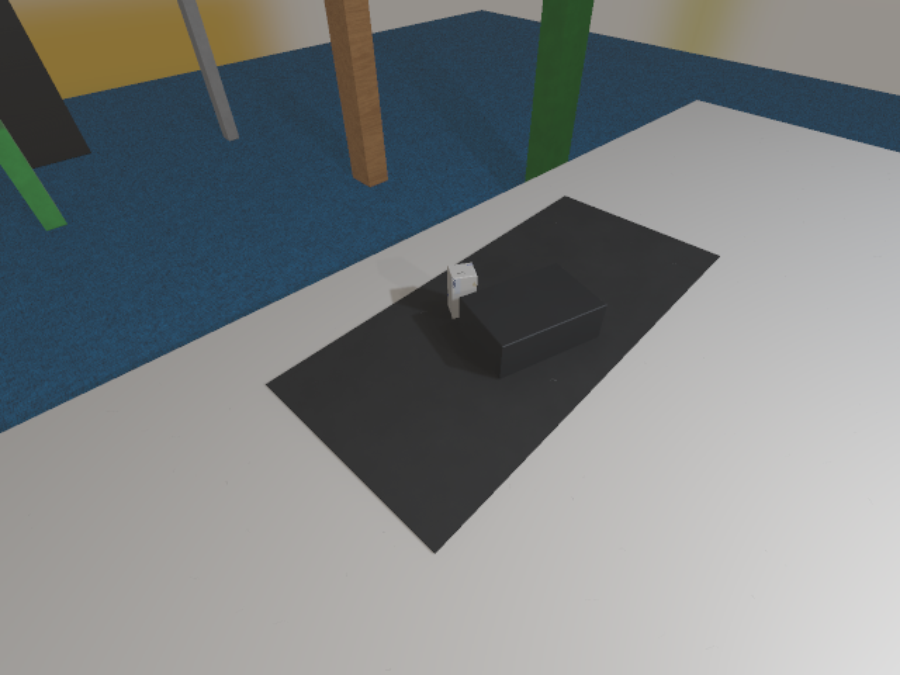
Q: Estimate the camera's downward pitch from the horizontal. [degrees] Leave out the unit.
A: 44
